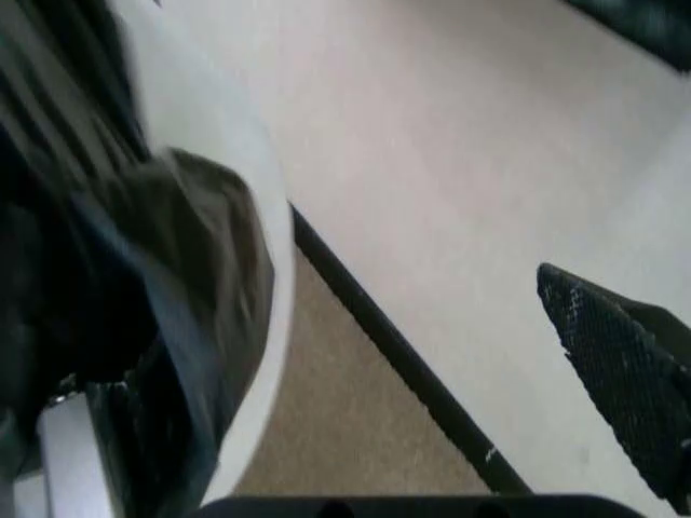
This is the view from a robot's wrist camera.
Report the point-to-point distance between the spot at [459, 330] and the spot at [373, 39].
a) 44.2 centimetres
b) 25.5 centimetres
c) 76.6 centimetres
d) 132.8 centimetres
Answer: b)
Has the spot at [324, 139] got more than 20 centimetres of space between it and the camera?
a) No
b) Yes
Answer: b)
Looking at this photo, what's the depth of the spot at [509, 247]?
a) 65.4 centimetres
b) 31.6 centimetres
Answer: b)
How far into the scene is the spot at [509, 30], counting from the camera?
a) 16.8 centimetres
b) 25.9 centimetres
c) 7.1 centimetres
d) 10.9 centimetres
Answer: b)
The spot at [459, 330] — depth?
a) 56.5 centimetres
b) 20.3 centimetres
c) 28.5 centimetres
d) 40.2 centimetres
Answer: d)
